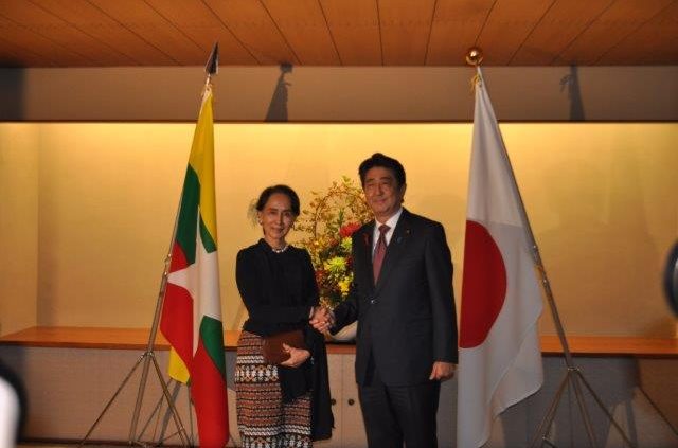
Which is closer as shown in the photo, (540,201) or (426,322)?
(426,322)

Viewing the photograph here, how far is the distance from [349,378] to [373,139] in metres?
1.66

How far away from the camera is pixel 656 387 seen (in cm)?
475

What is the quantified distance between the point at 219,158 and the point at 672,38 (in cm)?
289

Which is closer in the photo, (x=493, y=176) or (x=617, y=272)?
(x=493, y=176)

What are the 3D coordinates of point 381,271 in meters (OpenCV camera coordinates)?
(0.17, 0.19, 3.40)

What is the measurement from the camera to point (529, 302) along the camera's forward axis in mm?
3785

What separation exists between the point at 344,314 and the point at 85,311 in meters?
2.85

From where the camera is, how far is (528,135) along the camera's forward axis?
18.3 feet

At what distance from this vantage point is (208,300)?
4.05m

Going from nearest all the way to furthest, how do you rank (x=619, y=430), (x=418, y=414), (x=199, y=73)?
1. (x=418, y=414)
2. (x=619, y=430)
3. (x=199, y=73)

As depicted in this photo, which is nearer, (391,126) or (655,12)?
(655,12)

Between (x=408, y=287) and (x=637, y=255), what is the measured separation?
107 inches

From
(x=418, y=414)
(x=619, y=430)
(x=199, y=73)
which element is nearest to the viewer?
(x=418, y=414)

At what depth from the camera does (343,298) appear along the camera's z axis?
4.92 m

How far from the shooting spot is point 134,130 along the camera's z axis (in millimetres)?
5816

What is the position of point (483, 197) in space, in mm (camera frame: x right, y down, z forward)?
(650, -119, 3863)

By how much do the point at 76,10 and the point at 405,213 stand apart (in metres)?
1.81

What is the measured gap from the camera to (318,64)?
5004 millimetres

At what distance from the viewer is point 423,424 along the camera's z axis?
331 cm

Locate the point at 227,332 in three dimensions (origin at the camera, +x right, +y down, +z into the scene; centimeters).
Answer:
(-74, 71, 566)

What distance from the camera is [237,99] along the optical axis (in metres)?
5.07

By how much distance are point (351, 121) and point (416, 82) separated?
445mm
